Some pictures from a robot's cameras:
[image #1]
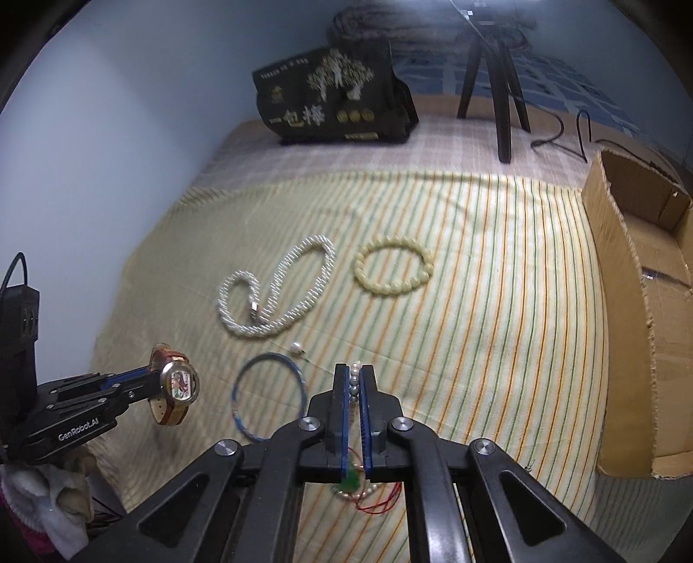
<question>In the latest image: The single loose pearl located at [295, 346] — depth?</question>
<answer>approx. 198 mm</answer>
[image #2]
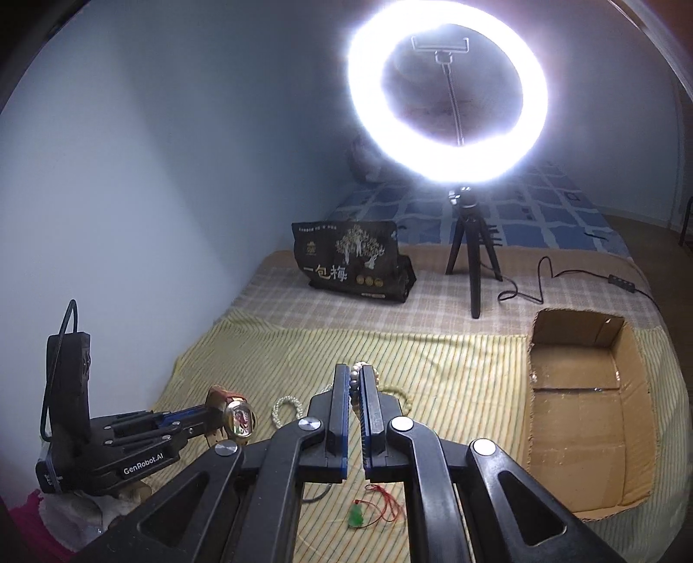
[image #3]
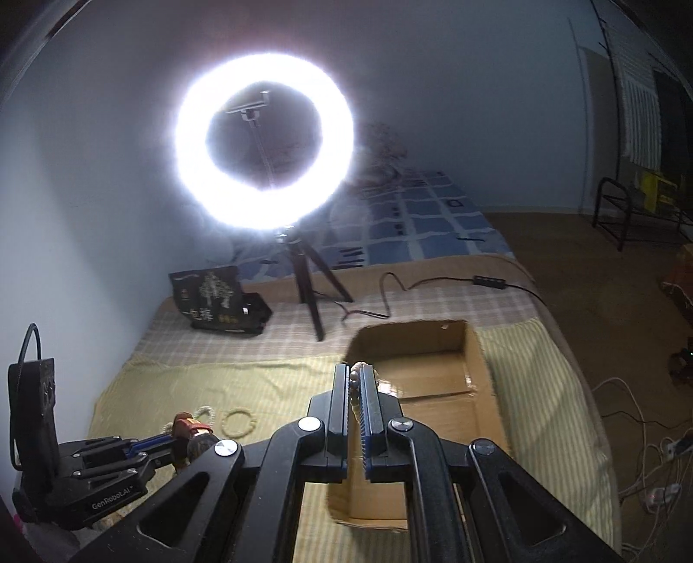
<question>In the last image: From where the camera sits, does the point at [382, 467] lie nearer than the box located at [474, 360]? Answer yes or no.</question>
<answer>yes</answer>
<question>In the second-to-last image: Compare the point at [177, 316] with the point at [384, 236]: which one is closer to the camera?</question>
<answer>the point at [384, 236]</answer>
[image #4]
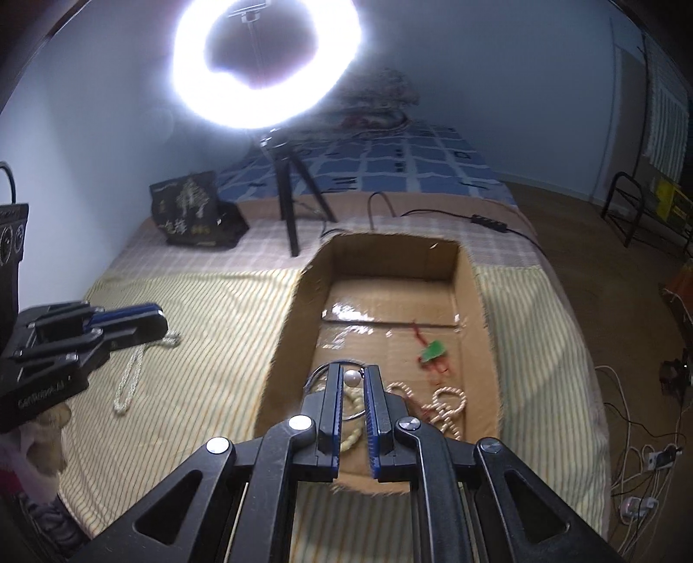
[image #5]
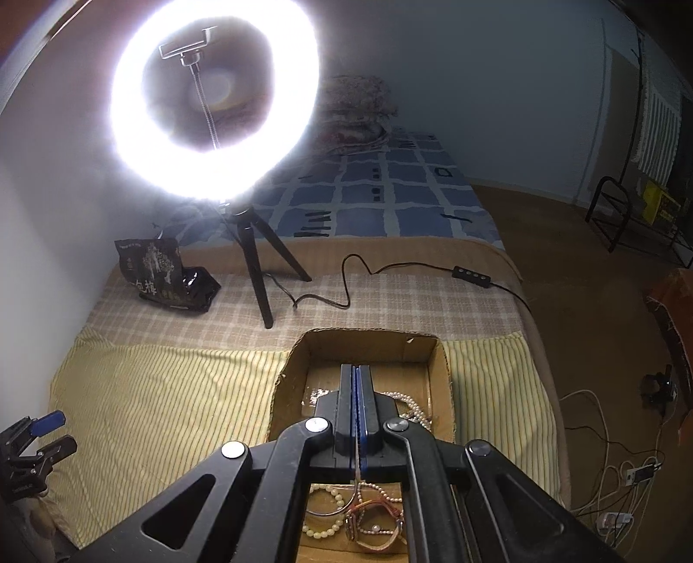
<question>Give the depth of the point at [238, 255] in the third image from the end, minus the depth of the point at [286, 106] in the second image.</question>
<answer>219 mm</answer>
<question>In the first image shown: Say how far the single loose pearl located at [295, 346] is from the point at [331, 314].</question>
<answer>approx. 37 mm</answer>
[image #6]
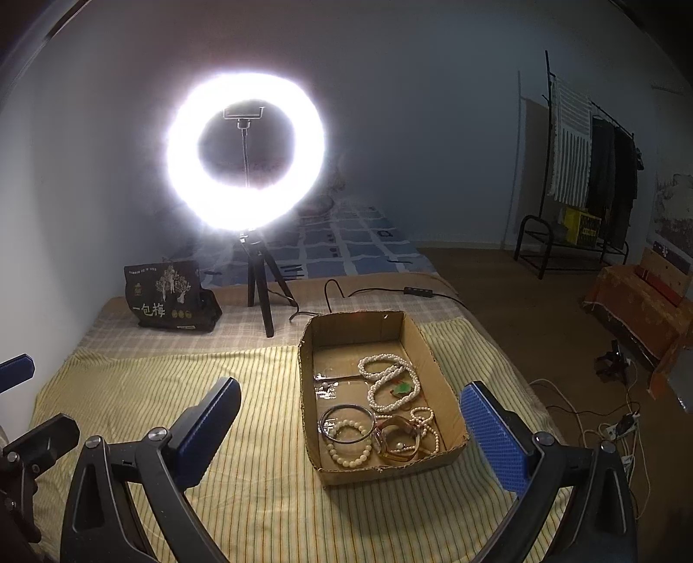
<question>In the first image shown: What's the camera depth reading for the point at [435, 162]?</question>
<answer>approx. 261 mm</answer>
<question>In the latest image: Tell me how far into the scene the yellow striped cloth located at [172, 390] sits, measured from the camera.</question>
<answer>approx. 357 mm</answer>
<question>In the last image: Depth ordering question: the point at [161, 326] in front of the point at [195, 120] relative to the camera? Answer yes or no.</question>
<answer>no</answer>
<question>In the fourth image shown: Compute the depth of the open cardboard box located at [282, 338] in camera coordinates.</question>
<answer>approx. 227 mm</answer>
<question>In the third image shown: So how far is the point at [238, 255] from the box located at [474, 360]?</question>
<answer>approx. 873 mm</answer>
